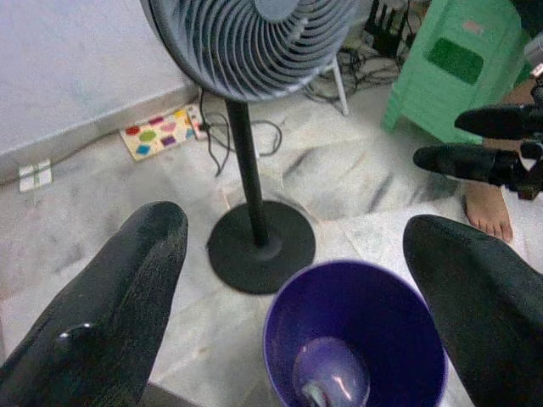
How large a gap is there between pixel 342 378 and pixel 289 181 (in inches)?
22.01

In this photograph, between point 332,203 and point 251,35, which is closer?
point 251,35

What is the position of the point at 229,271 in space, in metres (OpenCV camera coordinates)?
(-0.113, 0.174, 0.878)

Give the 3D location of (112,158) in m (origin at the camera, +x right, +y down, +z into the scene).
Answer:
(-0.540, -0.148, 1.151)

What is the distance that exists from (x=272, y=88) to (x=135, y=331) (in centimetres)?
40.7

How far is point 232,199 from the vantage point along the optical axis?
1035 mm

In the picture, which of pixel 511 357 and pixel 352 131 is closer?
pixel 511 357

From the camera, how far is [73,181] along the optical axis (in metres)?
1.09

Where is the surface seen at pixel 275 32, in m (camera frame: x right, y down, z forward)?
(0.001, -0.198, 0.400)

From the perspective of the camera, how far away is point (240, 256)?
0.90 metres

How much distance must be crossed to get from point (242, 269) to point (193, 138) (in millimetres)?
542

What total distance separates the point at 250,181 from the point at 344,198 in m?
0.40

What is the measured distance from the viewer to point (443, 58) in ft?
3.18

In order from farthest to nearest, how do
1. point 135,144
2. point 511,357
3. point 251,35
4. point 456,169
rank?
point 135,144
point 251,35
point 456,169
point 511,357

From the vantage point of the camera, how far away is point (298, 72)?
442 millimetres

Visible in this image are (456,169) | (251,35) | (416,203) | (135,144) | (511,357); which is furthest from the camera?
(135,144)

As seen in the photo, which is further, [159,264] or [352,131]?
[352,131]

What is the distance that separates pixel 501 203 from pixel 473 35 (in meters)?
0.45

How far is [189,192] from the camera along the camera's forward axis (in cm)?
105.4

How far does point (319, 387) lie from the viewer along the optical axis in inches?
27.28

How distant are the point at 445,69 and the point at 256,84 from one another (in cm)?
78.6

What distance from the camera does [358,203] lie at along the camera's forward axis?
3.334 ft

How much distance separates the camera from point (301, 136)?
1.19 meters
